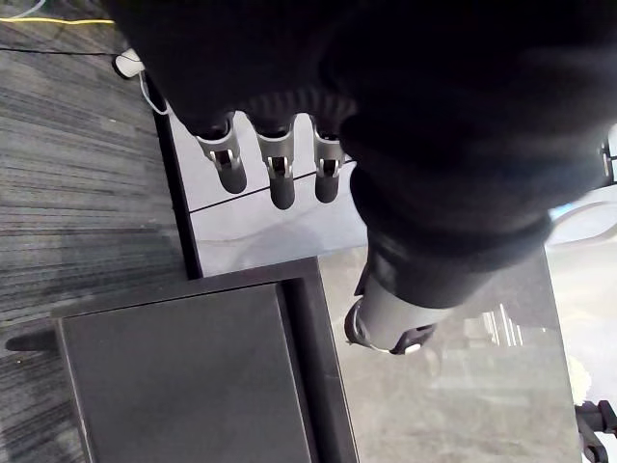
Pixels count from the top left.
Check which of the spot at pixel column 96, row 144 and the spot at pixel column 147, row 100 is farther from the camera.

The spot at pixel column 147, row 100, by depth.

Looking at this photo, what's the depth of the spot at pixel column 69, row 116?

24.3 inches or so.

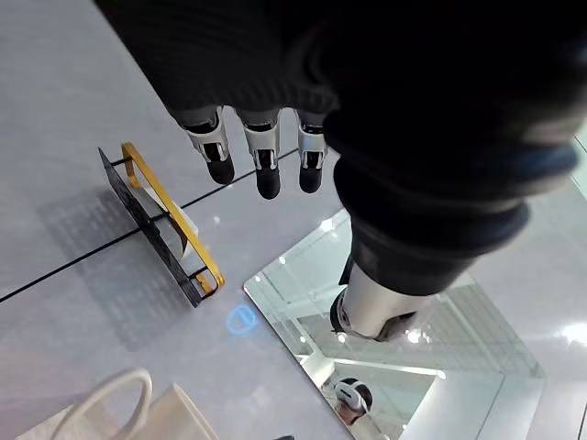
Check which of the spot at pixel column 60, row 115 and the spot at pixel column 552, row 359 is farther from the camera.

The spot at pixel column 552, row 359, by depth.

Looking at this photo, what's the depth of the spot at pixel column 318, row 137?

7.3 inches or so.

